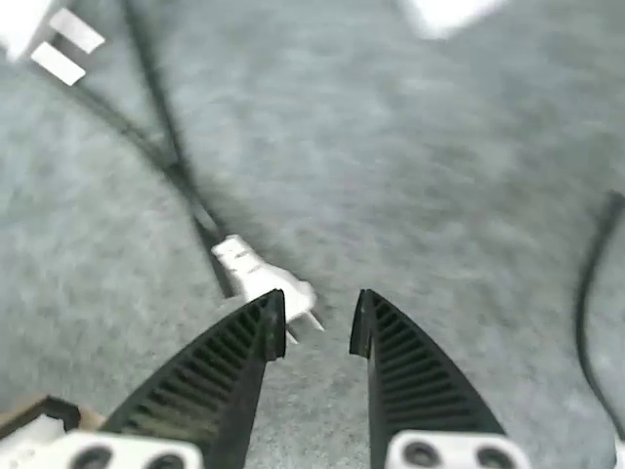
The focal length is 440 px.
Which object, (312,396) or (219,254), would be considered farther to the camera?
(312,396)

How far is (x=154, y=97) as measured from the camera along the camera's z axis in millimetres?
148

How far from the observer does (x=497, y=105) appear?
0.152 metres

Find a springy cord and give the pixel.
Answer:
(181, 177)

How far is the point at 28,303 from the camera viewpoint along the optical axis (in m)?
0.177

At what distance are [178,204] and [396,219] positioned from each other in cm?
8.2

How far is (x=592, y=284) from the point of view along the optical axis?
0.180m

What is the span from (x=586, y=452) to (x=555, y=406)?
0.124 ft

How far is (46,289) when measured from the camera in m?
0.175

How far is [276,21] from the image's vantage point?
141 millimetres

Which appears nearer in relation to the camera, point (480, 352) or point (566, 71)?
point (566, 71)

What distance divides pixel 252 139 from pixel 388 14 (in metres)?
0.060

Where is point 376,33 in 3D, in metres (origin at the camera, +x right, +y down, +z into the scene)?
(0.018, -0.065, 0.143)

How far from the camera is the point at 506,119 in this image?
0.505 feet

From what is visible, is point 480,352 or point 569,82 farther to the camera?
point 480,352

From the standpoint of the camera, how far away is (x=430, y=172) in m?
0.160

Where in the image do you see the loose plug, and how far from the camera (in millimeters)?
(256, 277), 165 millimeters

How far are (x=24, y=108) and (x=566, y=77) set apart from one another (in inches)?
7.21

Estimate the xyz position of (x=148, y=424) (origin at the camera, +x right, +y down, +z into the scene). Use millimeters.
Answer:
(-31, 34, 79)
